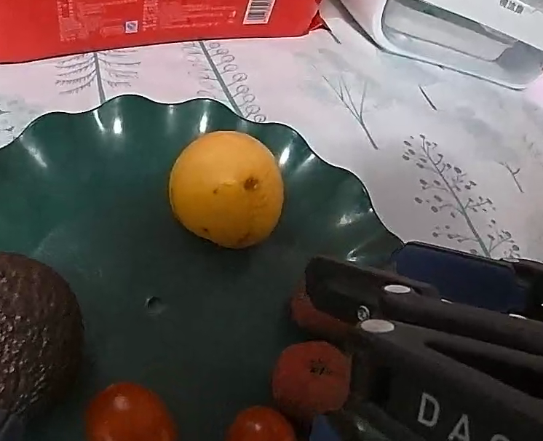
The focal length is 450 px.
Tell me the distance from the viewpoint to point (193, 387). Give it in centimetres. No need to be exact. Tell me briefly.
18 centimeters from the camera.
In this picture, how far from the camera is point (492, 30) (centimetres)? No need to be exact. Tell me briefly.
About 37 centimeters from the camera.
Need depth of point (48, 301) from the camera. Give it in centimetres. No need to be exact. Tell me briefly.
I'd estimate 14 centimeters.
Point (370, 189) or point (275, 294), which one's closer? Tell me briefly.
Looks like point (275, 294).
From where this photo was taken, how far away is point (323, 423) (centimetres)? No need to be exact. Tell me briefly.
That's 11 centimeters.
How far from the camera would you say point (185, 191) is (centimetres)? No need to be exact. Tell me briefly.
Somewhere near 20 centimeters.
